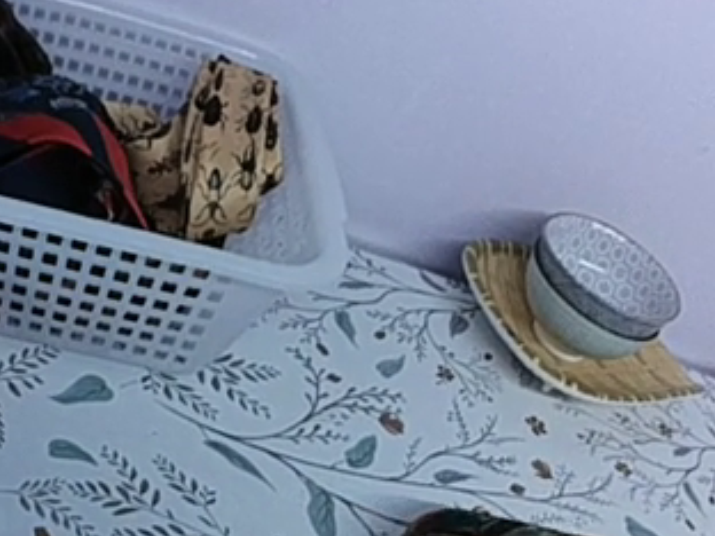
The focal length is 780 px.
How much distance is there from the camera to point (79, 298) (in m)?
0.329

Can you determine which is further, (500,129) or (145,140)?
(500,129)

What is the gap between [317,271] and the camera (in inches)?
13.02

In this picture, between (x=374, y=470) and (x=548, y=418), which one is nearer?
(x=374, y=470)

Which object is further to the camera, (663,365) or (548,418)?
(663,365)

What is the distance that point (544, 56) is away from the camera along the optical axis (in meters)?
0.542

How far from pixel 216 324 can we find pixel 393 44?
0.269 m

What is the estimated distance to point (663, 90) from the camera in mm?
563

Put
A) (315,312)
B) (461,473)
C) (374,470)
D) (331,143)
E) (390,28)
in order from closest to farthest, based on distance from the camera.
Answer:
(374,470), (461,473), (315,312), (390,28), (331,143)

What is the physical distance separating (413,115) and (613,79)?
0.153 m

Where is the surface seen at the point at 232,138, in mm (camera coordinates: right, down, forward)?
(-67, -71, 417)

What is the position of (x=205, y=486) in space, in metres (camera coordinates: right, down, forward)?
(-0.070, 0.101, 0.346)

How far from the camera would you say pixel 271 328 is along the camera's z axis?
0.460 metres

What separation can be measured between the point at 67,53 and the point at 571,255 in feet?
1.286

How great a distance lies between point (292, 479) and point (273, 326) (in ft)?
0.374

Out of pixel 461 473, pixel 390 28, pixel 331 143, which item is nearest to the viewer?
pixel 461 473

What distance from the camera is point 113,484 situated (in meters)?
0.324

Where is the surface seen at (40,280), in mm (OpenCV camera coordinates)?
(-136, 4, 318)

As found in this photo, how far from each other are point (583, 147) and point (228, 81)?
0.286m

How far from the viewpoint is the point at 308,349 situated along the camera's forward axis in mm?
458

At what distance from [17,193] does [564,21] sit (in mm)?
389

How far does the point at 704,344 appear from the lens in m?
0.722

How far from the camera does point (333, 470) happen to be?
1.281ft
